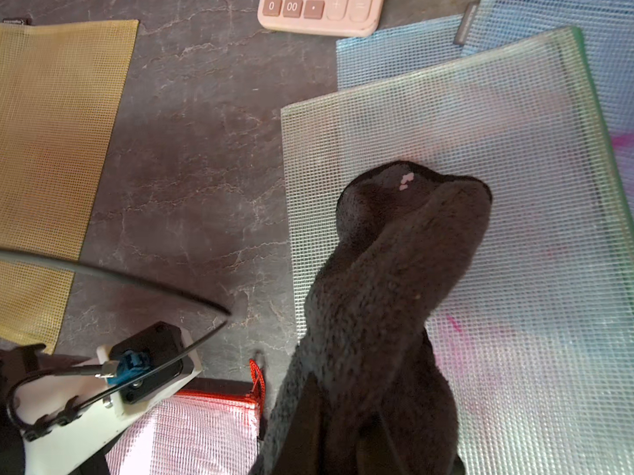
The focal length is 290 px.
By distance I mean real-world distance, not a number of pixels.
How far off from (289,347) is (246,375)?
4.4 cm

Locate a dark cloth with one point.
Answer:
(401,260)

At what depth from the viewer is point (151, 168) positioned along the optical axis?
0.32 meters

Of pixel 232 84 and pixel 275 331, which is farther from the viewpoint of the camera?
pixel 232 84

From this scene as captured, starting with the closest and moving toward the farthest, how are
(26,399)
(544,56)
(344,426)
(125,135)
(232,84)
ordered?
(344,426) → (26,399) → (544,56) → (232,84) → (125,135)

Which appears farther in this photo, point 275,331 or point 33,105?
point 33,105

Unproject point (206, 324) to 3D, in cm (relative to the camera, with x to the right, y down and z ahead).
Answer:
(-9.7, 7.2, 27.2)

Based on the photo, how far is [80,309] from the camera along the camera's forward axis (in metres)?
0.32

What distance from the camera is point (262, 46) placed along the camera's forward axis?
0.29 m

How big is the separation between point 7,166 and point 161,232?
25.3 cm

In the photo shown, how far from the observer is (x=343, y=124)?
254 millimetres

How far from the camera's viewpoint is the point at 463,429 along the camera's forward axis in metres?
0.20

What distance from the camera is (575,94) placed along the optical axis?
0.651 ft

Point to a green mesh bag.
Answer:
[513, 185]

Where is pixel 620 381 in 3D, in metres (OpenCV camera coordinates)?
(0.190, 0.084, 0.172)

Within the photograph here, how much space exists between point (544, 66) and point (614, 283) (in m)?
0.15

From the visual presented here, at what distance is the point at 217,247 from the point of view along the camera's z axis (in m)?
0.28

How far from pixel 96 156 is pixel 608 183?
47.3 centimetres

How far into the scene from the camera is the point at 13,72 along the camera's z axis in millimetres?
409
